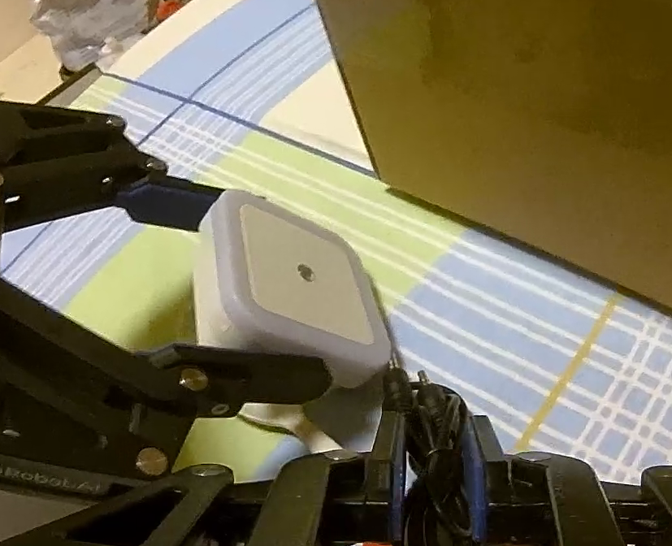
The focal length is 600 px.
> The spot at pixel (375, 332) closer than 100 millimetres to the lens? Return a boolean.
false
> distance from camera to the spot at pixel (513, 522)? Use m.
0.09 metres, roughly.
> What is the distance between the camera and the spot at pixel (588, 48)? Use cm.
Around 14 centimetres.
